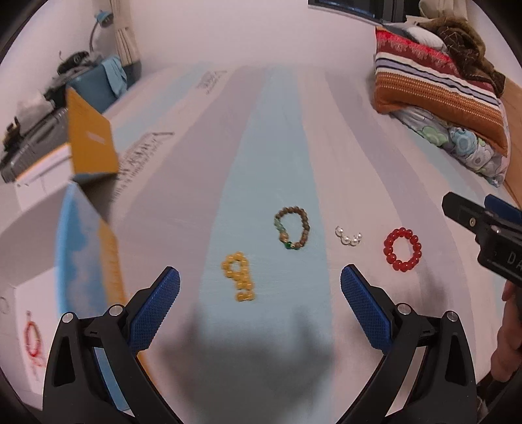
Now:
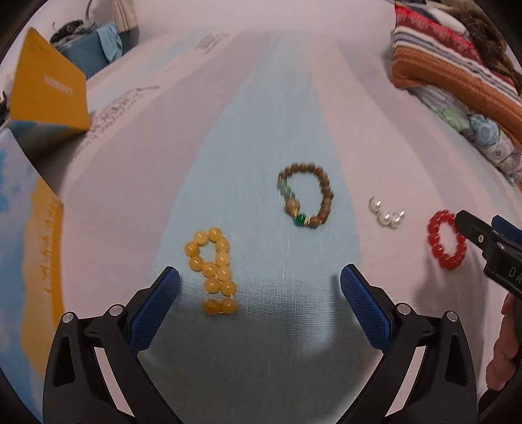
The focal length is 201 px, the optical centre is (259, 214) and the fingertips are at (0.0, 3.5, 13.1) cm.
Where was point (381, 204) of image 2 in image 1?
[343, 231]
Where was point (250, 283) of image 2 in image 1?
[261, 283]
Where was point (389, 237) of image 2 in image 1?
[349, 252]
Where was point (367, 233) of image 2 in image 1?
[333, 251]
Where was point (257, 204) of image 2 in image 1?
[262, 236]
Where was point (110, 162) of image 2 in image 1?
[151, 205]
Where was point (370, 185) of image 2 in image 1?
[339, 217]
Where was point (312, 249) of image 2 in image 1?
[296, 262]
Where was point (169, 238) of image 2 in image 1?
[210, 260]
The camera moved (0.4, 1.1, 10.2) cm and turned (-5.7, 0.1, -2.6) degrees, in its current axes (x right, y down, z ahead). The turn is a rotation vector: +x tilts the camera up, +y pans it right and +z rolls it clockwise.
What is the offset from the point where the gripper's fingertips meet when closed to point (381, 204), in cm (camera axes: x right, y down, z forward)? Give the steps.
Same point in image 1: (343, 231)
Lens distortion: too large to triangulate
Depth by eye: about 16.5 cm
Right of the camera: about 11.6 cm
Down from the camera: about -0.9 cm
From the fingertips = (right, down, depth) - fingertips = (11.6, -0.9, 16.5) - (0.0, 3.5, 13.1) = (11.6, -4.4, 3.4) cm
Is that point where the fingertips would close? no
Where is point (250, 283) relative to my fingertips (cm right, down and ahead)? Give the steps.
Same point in image 1: (261, 283)
Lens distortion: small
With the camera's turn undone = (261, 283) rotated by (5.7, -0.1, 2.6) degrees = (258, 261)
Parallax in y = 261 - 283 = -22 px
Pixels from centre = 261 - 214 = 47 px
Depth = (focal length * move down - pixels from centre * move ahead) / parallax = (201 * 1.1 - 47 * 10.2) / (-22) = (221.1 - 479.4) / (-22) = -258.3 / (-22) = 11.7 cm
Right of the camera: about -0.6 cm
Down from the camera: about 4.2 cm
From the fingertips = (right, down, depth) - fingertips = (-0.6, 4.2, 11.7) - (0.0, 3.5, 13.1) = (-0.6, 0.7, -1.4) cm
Is that point where the fingertips would close? yes
